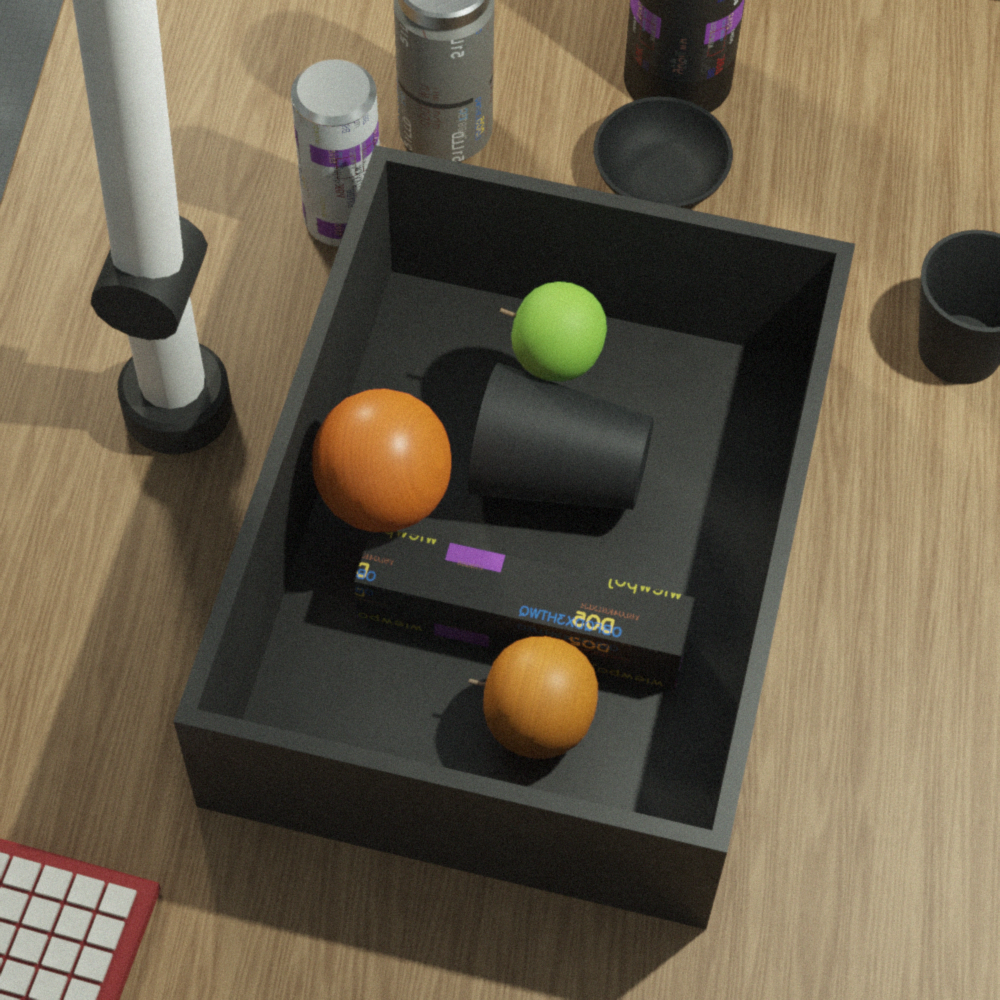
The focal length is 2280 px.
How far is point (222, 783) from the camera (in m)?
1.274
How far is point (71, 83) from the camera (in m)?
1.581
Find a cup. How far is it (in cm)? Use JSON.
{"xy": [556, 444], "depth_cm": 135.4}
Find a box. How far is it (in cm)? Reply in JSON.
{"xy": [522, 604], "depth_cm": 132.9}
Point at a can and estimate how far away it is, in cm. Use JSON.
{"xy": [333, 141], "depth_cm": 141.3}
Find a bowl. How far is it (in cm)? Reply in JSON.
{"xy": [663, 151], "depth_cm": 155.3}
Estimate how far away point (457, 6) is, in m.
1.424
